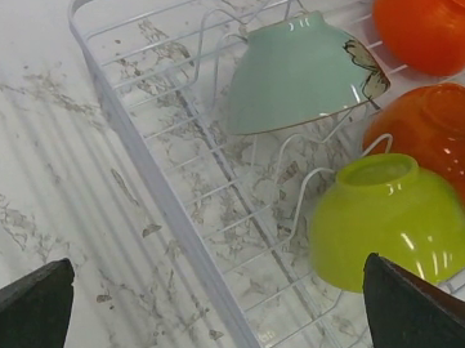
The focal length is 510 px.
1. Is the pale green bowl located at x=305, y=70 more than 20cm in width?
Nope.
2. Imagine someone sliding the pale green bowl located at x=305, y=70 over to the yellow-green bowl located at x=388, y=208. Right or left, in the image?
right
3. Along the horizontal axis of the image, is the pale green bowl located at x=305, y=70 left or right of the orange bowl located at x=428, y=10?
left
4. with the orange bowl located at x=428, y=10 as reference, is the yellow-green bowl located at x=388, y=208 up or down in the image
down
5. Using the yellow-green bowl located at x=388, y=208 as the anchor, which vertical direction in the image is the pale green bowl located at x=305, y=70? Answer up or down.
up
